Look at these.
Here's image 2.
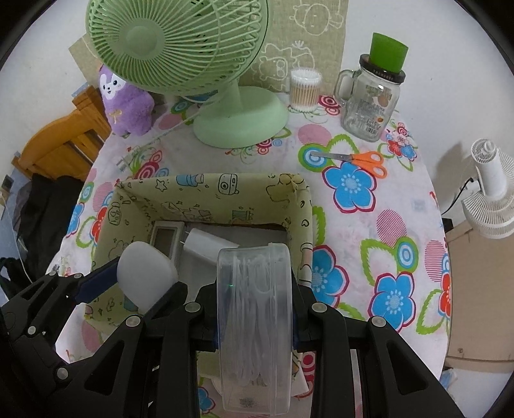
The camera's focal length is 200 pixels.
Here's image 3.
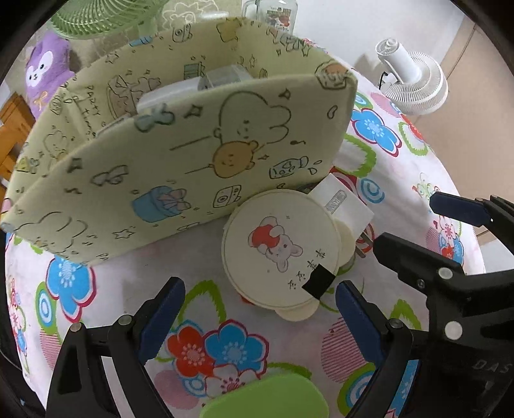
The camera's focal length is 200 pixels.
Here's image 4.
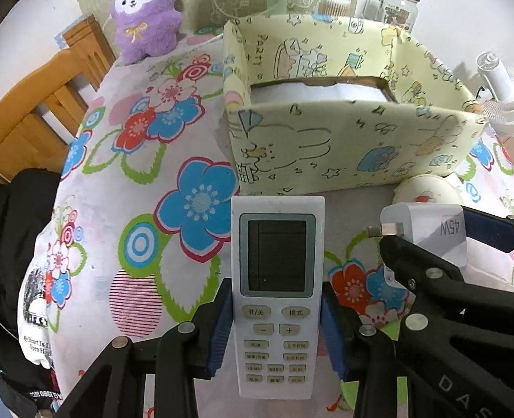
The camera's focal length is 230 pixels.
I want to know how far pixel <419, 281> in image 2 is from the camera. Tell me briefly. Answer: Somewhere near 19.3 cm.
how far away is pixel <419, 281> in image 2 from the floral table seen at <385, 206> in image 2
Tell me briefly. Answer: Estimated: 12.1 cm.
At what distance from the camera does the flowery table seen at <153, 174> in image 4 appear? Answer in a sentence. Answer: It's roughly 21.2 cm from the lens.
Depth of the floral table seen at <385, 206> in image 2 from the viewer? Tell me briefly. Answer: About 24.0 cm.
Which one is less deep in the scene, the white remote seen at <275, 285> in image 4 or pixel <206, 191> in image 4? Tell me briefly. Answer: The white remote seen at <275, 285> in image 4.
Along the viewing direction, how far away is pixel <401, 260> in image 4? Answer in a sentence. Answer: It's 9.0 cm away.
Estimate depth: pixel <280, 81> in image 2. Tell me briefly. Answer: About 34.2 cm from the camera.
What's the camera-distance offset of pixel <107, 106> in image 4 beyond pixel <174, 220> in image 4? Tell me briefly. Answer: Around 9.1 cm, I think.
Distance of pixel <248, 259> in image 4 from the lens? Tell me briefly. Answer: 10.4 cm or so.
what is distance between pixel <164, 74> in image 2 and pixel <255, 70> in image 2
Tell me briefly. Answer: ~24.9 cm
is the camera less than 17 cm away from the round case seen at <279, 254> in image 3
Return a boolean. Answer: True
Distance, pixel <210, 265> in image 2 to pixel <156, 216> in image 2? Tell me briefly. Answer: 9.4 cm
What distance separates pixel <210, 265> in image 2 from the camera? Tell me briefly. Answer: About 22.5 cm from the camera.
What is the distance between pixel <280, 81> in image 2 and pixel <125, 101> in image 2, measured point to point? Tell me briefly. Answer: Best guess: 32.3 cm.
